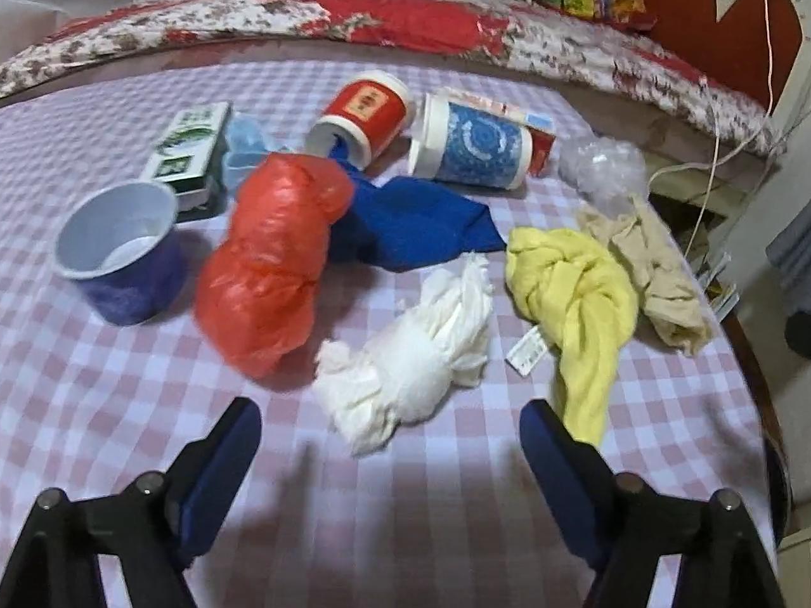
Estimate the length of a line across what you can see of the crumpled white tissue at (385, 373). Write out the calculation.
Physical size ≈ 8.4 cm
Edge pixels: (326, 413), (492, 303)
Apparent size = √((492 - 326)² + (413 - 303)²) = 199 px
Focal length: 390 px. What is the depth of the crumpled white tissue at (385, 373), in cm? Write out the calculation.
Depth = focal length × physical size / apparent size = 390 × 8.4 / 199 = 16.5 cm
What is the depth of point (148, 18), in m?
0.447
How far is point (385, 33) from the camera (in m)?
0.481
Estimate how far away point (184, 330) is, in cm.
19.5
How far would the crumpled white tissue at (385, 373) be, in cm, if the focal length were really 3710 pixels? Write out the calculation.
Depth = focal length × physical size / apparent size = 3710 × 8.4 / 199 = 156.6 cm
